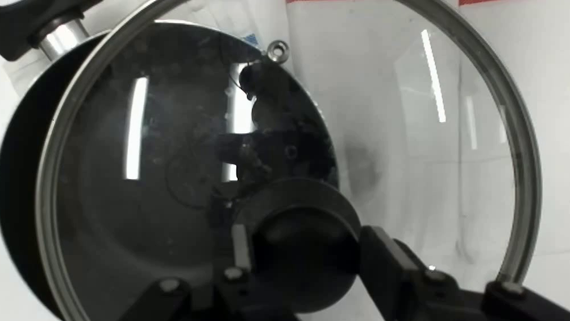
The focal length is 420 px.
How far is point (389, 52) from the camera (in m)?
0.368
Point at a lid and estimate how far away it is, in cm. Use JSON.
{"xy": [388, 117], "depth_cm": 38.1}
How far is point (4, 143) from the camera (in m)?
0.279
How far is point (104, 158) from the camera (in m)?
0.213
